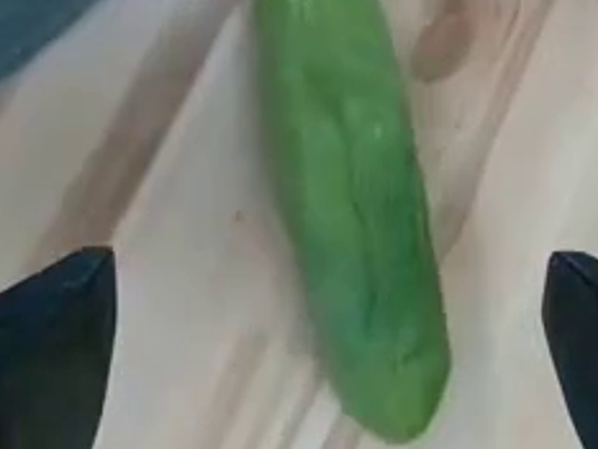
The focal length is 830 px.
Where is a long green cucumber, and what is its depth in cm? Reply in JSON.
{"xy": [347, 157], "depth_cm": 22.1}
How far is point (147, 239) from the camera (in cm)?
24.1
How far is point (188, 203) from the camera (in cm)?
24.4
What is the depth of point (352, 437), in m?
0.26
